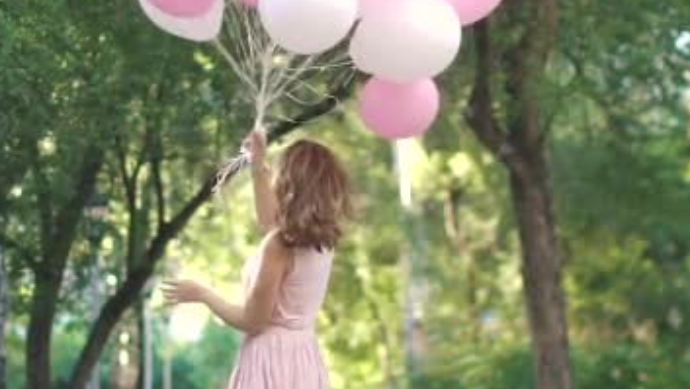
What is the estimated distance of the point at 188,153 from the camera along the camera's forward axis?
2365 cm

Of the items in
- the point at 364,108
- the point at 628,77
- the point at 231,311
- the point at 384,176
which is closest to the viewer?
the point at 231,311

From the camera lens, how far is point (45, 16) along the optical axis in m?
16.2

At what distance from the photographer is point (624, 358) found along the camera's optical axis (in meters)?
32.1

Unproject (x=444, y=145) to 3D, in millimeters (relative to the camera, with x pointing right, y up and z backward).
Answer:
(1793, 880, -34901)

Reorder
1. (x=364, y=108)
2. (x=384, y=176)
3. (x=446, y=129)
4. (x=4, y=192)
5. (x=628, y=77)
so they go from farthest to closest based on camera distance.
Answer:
(x=384, y=176)
(x=446, y=129)
(x=628, y=77)
(x=4, y=192)
(x=364, y=108)

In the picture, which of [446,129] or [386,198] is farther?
[386,198]

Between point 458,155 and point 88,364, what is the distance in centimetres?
1651

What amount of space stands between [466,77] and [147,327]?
20.0 metres

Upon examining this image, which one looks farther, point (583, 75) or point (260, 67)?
point (583, 75)

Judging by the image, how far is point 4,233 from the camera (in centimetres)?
2251

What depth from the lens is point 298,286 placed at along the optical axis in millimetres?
6555

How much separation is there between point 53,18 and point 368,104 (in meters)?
8.61

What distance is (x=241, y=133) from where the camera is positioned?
23.4 meters

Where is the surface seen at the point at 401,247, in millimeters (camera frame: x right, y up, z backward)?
(1434, -1337, -49098)

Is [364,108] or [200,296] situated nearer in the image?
[200,296]

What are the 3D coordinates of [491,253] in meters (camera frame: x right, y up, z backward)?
(3.58, -1.43, -47.46)

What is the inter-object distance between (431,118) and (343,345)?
4970cm

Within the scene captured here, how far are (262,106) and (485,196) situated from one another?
37369mm

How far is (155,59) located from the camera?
70.1 feet

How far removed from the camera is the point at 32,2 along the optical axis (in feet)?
51.9

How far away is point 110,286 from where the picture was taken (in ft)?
97.6

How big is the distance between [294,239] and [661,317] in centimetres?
3685
